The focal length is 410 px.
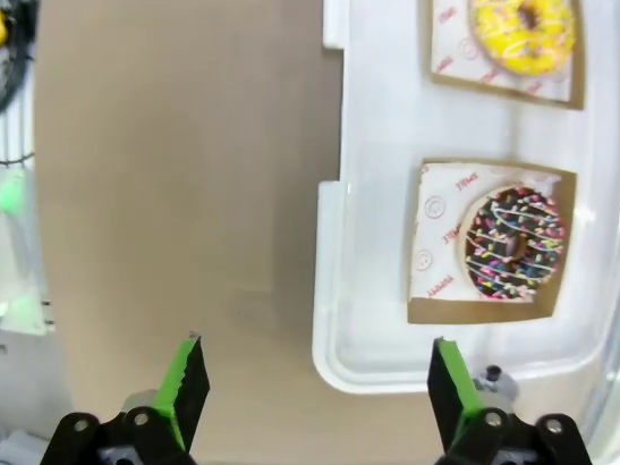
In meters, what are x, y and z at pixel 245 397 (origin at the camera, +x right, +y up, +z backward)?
(-0.061, -0.158, -0.371)

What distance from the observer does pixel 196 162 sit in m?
0.317

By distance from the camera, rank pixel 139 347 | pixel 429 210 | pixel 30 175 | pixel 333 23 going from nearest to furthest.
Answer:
pixel 333 23 < pixel 429 210 < pixel 139 347 < pixel 30 175

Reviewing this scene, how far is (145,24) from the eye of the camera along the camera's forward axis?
0.947 ft

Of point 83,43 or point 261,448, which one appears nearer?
point 83,43

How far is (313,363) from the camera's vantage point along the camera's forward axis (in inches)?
14.28

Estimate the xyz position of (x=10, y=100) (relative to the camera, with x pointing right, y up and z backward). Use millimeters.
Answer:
(-393, 176, -424)

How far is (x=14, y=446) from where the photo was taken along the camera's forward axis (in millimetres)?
1314

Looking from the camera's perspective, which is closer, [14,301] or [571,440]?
[571,440]

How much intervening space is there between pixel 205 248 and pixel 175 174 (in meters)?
0.067

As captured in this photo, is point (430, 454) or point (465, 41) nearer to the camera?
point (465, 41)

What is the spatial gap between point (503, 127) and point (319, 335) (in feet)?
0.750

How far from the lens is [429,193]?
1.052ft

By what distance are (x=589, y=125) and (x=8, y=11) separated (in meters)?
0.678

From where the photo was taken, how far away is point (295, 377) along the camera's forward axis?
366 mm

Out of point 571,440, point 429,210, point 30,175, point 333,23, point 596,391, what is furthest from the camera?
point 30,175

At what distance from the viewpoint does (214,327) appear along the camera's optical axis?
13.85 inches

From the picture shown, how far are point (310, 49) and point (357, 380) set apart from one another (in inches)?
10.85

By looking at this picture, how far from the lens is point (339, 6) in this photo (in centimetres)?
26.8

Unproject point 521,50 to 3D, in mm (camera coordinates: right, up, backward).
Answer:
(164, 140, -268)

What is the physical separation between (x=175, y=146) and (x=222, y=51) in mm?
85

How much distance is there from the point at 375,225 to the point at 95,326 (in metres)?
0.273

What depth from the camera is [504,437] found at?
3.57 inches
